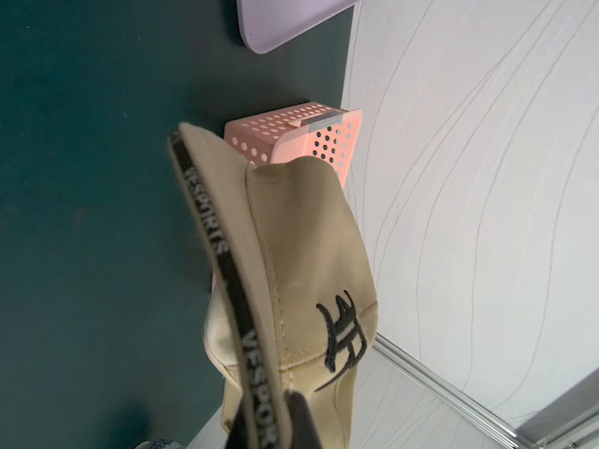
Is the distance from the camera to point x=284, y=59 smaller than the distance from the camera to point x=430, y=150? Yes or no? Yes
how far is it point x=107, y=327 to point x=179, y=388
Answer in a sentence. Point x=107, y=327 and point x=179, y=388 sit about 24.4 centimeters from each other.
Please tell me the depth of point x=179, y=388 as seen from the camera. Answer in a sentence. The distance between the camera and point x=179, y=388 comes out to 57.6 centimeters.
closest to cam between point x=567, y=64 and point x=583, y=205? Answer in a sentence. In the depth comparison of point x=567, y=64 and point x=583, y=205, the closer one is point x=567, y=64.
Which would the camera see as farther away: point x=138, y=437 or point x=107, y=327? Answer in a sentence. Of the pair point x=138, y=437 and point x=107, y=327, the one farther out is point x=138, y=437.
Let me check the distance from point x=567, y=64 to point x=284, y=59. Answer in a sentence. Going straight from point x=567, y=64 to point x=284, y=59 covers 33.5 centimeters.
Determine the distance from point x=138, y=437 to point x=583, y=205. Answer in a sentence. The distance from point x=138, y=437 to point x=583, y=205 is 72.2 centimeters.
